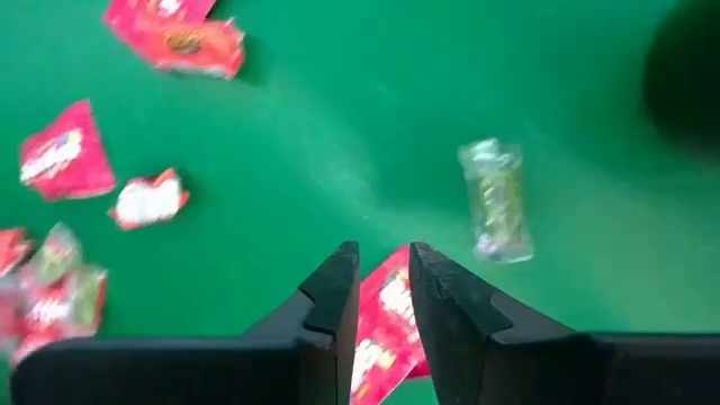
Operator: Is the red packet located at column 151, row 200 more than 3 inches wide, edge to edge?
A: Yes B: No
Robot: B
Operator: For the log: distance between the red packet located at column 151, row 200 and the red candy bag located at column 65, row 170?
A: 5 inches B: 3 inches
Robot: B
